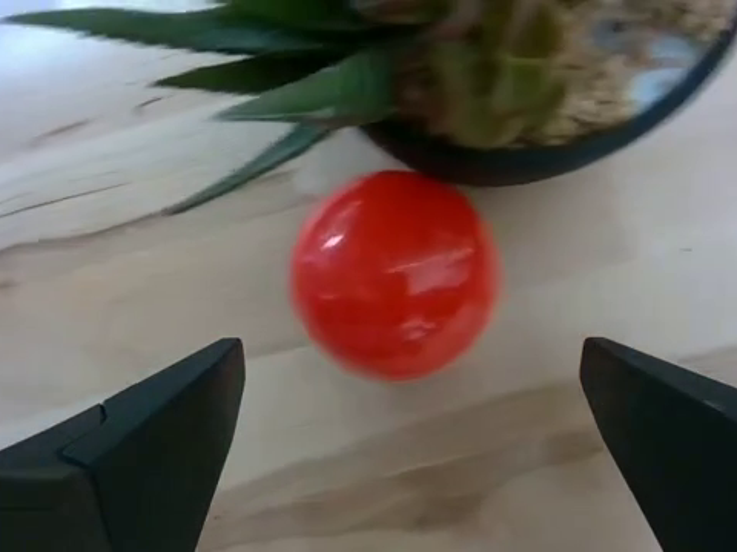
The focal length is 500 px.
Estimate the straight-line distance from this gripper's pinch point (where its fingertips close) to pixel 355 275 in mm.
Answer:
26

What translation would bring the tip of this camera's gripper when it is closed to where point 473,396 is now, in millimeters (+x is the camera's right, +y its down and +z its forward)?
(19, 18, 42)

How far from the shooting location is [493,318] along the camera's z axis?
153mm

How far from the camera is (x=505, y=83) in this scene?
8.6 cm

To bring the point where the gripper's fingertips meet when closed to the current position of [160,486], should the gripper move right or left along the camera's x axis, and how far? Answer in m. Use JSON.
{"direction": "left", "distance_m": 0.043}

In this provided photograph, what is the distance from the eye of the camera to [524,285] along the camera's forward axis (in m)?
0.153

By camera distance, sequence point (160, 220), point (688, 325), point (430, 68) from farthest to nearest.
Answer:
point (160, 220), point (688, 325), point (430, 68)

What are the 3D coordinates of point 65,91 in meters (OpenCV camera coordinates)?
(-0.108, -0.066, 0.179)

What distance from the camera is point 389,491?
150 millimetres

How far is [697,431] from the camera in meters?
0.074

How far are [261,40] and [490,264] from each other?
0.074 metres

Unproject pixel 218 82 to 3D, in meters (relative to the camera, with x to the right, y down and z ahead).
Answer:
(-0.026, -0.034, 0.087)

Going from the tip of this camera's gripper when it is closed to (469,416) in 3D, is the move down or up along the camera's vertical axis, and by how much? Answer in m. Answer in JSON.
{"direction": "down", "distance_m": 0.024}

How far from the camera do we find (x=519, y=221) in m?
0.156

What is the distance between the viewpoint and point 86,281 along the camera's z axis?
16.9 cm

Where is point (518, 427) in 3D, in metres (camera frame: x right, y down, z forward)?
(0.045, 0.045, 0.148)

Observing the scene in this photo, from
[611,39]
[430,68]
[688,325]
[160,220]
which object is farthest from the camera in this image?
[160,220]

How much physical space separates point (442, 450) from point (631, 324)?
68 millimetres

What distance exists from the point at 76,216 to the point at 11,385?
0.197ft

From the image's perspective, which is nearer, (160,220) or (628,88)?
(628,88)

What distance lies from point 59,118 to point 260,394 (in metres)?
0.122

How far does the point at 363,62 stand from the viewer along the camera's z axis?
74 millimetres

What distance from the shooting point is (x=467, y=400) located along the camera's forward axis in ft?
0.494

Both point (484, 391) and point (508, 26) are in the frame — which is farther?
point (484, 391)

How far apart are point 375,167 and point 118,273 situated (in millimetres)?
92

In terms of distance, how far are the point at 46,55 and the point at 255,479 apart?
167 mm

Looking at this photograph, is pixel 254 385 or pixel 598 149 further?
pixel 254 385
